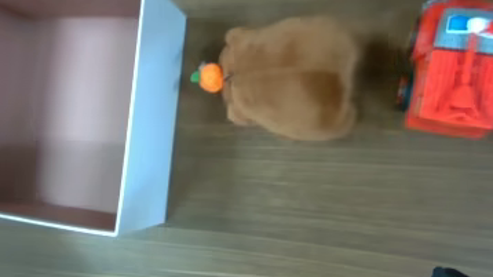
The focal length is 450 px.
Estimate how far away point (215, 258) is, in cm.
38.4
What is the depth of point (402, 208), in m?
0.35
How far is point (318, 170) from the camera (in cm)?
37.0
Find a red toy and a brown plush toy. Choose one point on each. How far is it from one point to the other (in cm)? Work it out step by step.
Red toy: at (455, 84), depth ≈ 28.7 cm
Brown plush toy: at (284, 69), depth ≈ 30.9 cm
Gap in the image plane ≈ 10.7 cm
Depth gap = 30.9 - 28.7 = 2.2 cm
Distance = sqrt(gap in the image plane^2 + depth gap^2) = sqrt(10.7^2 + 2.2^2) = 10.9 cm
